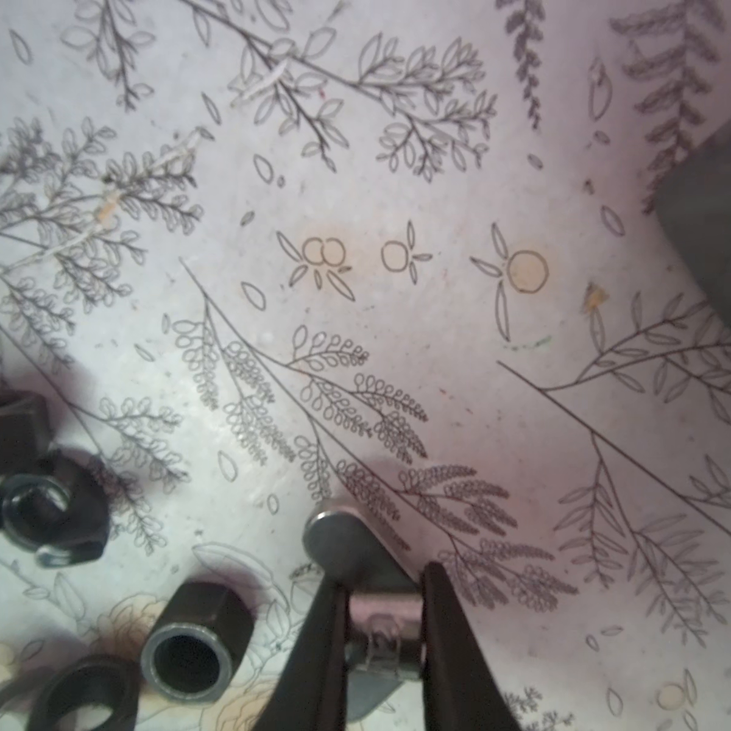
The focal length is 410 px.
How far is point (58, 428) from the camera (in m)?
0.093
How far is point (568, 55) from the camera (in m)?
0.078
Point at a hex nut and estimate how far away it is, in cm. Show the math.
Location: (200, 635)
Edges: (156, 621), (239, 664)
Span in the image = sqrt((239 - 156)**2 + (664 - 621)**2) = 93 px
Physical span ~ 2.0 cm
Distance = focal length * physical span / span in the image = 410 * 2.0 / 93 = 8.8 cm
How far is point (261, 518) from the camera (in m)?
0.096
